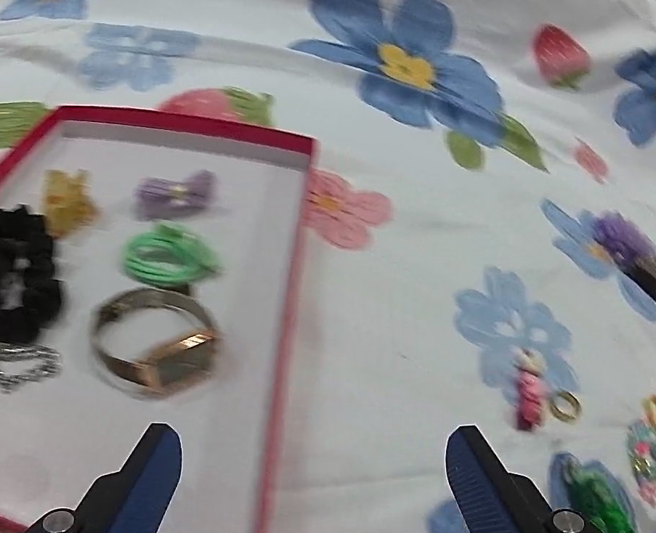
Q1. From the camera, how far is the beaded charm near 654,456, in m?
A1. I'd say 0.246 metres.

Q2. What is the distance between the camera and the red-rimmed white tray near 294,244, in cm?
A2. It's 27.5 centimetres away.

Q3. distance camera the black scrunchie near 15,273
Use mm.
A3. It's roughly 199 millimetres from the lens.

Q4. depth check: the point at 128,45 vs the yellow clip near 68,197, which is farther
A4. Farther: the point at 128,45

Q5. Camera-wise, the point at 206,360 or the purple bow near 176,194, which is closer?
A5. The point at 206,360 is closest.

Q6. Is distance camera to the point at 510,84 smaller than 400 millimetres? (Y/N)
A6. N

